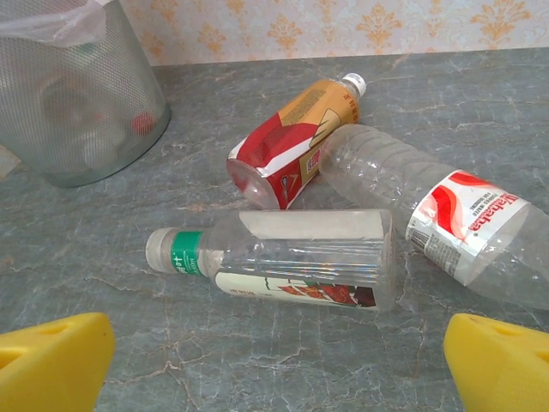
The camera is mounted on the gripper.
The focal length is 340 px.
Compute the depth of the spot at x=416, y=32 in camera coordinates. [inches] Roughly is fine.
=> That's 17 in.
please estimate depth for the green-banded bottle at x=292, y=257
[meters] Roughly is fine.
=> About 0.22 m.
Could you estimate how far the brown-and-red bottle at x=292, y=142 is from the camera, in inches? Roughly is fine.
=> Depth: 12 in.
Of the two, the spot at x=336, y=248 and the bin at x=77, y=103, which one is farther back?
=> Looks like the bin at x=77, y=103.
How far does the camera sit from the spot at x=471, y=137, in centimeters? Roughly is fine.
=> It's 33 cm away.
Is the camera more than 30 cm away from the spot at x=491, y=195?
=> no
